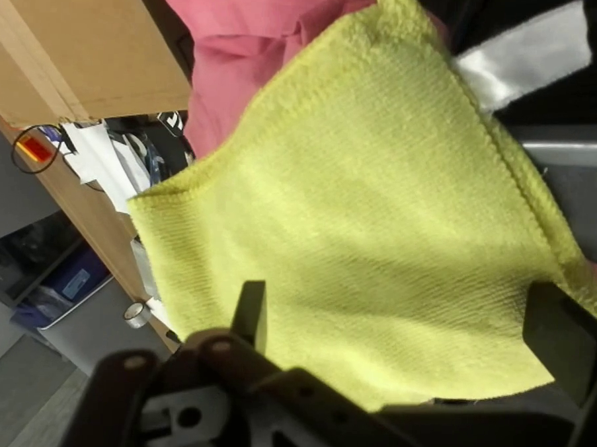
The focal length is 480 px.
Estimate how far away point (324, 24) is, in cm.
17.8
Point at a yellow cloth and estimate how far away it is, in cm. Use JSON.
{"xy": [367, 200], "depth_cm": 15.8}
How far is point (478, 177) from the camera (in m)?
0.148
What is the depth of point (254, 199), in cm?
17.6
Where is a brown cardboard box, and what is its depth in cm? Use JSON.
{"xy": [64, 56], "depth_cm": 40.0}
